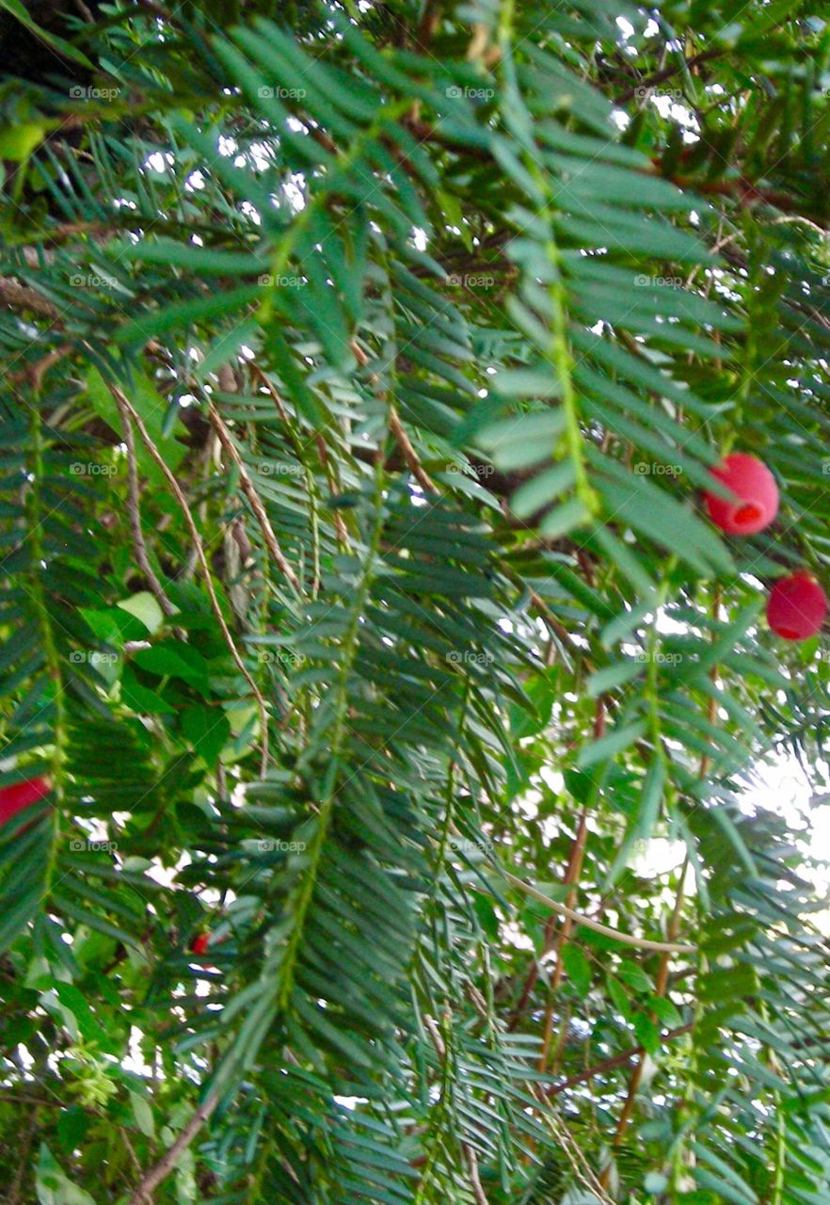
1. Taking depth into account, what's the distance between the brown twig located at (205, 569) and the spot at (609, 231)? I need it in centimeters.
14.6cm.
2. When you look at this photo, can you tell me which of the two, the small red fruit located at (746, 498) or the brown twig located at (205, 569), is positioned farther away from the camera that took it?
The brown twig.
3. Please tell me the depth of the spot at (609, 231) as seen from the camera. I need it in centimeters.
17.0cm.
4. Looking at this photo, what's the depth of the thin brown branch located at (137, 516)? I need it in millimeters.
316mm.
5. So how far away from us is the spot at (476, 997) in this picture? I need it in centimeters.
28.9cm.
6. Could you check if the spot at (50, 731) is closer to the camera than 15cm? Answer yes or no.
No.
